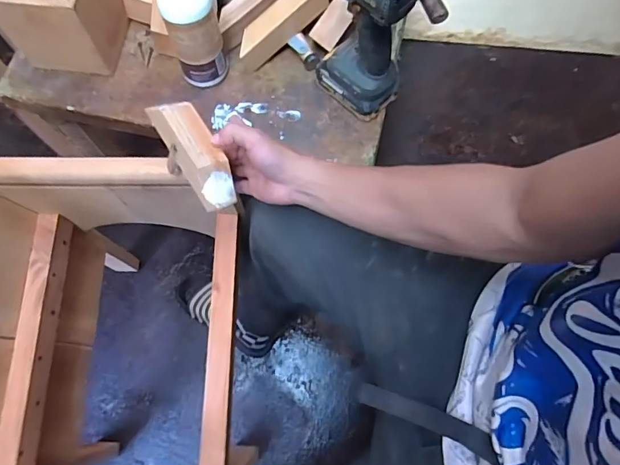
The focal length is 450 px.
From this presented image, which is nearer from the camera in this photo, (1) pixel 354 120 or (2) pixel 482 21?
(1) pixel 354 120

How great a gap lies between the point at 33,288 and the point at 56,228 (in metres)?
0.10

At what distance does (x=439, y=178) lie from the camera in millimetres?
458

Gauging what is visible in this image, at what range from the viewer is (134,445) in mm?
1014

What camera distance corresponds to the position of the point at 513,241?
416 mm

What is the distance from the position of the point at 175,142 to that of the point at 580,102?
126.1cm

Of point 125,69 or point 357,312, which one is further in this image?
point 125,69

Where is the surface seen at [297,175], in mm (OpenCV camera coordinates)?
(-16, -65, 514)

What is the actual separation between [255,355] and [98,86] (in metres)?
0.69

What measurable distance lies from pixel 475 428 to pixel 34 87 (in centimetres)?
78.4

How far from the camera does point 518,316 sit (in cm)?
49.3

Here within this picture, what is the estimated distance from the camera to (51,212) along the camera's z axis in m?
0.71

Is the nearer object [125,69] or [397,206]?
[397,206]

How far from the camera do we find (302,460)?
39.19 inches

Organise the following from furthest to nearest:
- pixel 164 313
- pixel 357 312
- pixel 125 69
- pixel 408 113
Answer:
pixel 408 113 → pixel 164 313 → pixel 125 69 → pixel 357 312

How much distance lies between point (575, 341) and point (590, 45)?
4.569ft

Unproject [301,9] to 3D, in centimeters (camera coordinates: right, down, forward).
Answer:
(-1.4, -33.1, 67.4)

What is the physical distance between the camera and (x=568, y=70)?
1.38m

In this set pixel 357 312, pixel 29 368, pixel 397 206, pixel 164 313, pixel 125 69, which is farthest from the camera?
pixel 164 313

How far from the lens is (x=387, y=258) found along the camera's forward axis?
0.57 m

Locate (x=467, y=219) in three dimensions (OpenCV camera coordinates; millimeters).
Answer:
(149, -12, 434)

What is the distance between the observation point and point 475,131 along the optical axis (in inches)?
50.40

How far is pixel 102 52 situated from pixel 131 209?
0.790 feet
